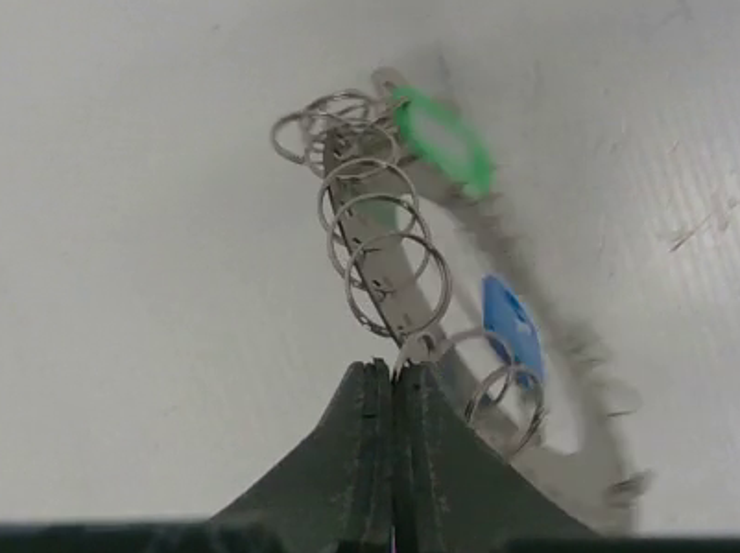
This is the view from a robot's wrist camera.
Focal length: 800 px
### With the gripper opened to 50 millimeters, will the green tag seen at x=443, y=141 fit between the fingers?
Yes

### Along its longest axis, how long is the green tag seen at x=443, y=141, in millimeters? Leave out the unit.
52

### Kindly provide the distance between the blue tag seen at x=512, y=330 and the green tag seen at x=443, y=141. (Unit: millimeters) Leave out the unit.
80

